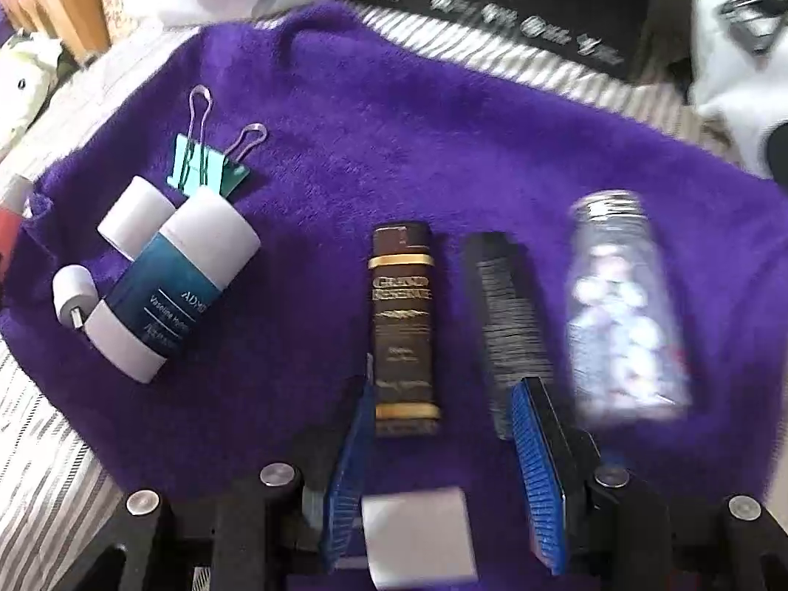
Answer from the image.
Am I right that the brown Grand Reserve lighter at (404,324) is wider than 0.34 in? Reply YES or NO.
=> YES.
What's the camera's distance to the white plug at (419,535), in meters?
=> I'd estimate 0.11 m.
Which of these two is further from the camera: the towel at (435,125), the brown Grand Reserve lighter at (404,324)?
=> It would be the towel.
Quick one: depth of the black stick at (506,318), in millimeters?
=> It's roughly 153 mm from the lens.
